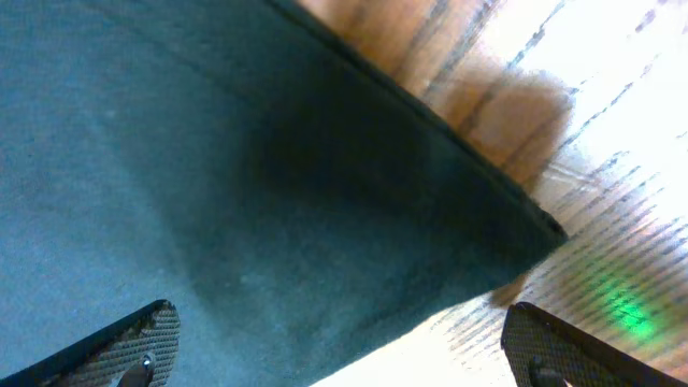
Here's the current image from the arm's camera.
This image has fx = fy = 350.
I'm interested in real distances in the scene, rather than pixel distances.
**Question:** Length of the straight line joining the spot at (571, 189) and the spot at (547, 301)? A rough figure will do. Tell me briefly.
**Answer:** It comes to 4 centimeters.

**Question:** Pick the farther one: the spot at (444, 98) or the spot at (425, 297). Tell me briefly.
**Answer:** The spot at (425, 297), it's more distant.

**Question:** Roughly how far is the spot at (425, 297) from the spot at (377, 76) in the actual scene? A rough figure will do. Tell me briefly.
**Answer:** Looks like 7 centimeters.

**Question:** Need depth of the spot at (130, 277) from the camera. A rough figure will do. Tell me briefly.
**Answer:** The camera is 11 centimeters from the spot at (130, 277).

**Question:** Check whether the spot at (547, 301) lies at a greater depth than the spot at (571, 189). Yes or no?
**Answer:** Yes

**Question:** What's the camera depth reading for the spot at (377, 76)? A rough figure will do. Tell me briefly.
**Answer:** Around 7 centimeters.

